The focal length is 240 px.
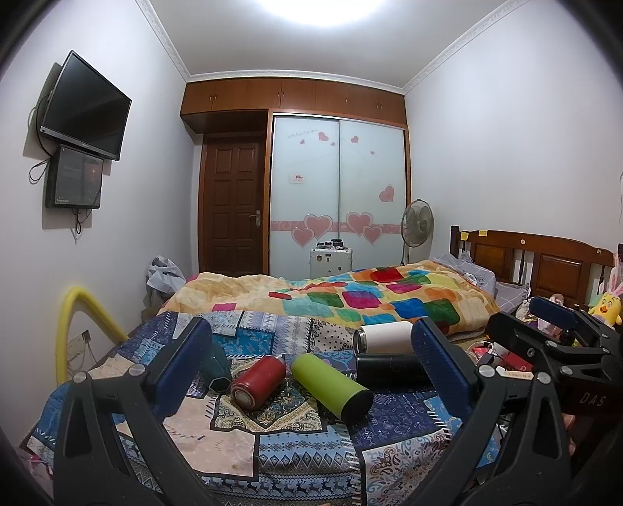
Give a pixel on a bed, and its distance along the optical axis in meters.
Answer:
(350, 295), 1.036 meters

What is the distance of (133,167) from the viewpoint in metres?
1.337

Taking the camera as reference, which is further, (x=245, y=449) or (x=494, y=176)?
(x=494, y=176)

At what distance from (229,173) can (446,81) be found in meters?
2.652

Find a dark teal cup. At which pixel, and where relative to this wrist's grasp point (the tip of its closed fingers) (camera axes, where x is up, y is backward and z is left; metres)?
(215, 367), offset (-0.177, -0.243, 0.175)

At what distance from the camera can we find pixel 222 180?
2.779m

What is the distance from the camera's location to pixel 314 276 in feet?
6.766

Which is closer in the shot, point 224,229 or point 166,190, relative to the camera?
point 166,190

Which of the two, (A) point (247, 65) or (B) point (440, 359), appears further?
(A) point (247, 65)

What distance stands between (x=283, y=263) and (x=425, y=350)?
7.607ft

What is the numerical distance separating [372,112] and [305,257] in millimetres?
1760

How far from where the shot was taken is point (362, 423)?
0.294 meters

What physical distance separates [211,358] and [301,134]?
7.648 ft

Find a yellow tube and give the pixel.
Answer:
(63, 327)

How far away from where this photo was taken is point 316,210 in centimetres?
236.3

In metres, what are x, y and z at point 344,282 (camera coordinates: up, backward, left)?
(-0.156, -1.185, -0.163)

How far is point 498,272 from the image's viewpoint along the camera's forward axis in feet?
3.982

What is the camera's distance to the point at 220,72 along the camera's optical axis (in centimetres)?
195.8

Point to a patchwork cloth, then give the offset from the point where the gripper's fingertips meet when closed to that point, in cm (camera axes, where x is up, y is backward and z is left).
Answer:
[272,447], offset (-23.5, -11.3, 5.4)

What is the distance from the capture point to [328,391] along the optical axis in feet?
1.056

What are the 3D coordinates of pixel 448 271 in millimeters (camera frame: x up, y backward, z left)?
(-123, -1276, -822)
